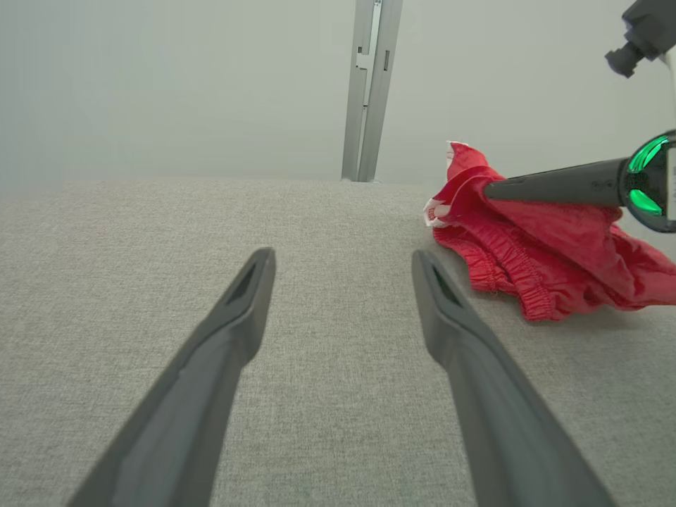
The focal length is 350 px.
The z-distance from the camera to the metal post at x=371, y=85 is 662mm.
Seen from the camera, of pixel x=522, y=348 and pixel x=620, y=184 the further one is pixel x=522, y=348.
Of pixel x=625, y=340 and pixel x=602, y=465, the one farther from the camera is pixel x=625, y=340.
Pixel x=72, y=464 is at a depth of 163mm.
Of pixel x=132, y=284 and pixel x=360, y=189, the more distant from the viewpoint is pixel x=360, y=189.
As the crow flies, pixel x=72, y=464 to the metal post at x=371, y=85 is 691mm.
